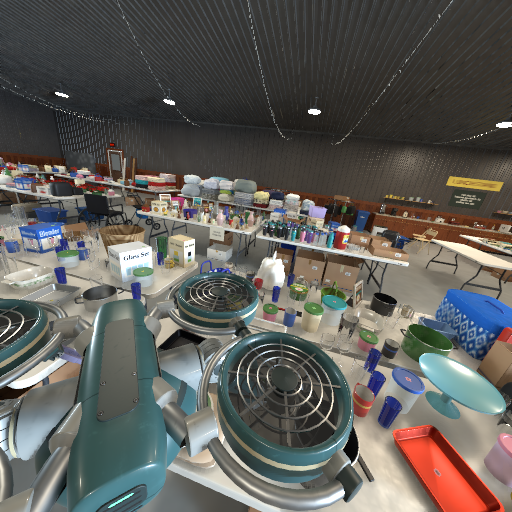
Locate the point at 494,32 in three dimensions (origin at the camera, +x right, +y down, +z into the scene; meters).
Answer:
(3.824, -3.583, 3.361)

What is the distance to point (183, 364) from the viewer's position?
0.486 m

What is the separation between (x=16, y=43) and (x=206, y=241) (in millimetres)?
7671

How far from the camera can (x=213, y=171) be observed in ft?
34.727

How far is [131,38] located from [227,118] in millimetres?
4515

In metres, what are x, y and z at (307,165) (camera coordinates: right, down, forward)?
(2.317, -4.072, 9.433)

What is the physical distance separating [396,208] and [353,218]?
5.443ft

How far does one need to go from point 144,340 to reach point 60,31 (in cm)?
840.8

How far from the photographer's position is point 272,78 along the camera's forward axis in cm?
555.9

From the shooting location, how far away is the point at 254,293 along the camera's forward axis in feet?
2.116

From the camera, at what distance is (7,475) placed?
0.241 meters

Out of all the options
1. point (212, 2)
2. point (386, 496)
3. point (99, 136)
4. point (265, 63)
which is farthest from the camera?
point (99, 136)

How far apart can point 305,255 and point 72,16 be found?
7.002 metres

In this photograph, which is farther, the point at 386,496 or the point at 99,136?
the point at 99,136

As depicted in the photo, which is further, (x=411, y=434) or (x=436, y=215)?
(x=436, y=215)

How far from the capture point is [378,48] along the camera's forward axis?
13.244 ft

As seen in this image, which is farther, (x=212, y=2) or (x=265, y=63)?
(x=265, y=63)

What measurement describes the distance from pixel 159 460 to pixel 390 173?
35.729 ft

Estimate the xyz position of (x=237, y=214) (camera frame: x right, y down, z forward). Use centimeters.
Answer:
(-41.6, -93.4, 471.6)

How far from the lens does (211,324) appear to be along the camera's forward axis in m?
0.530

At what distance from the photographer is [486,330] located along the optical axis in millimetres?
1338

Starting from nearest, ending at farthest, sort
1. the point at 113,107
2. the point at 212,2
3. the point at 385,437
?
the point at 385,437 < the point at 212,2 < the point at 113,107

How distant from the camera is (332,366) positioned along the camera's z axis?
0.417 metres
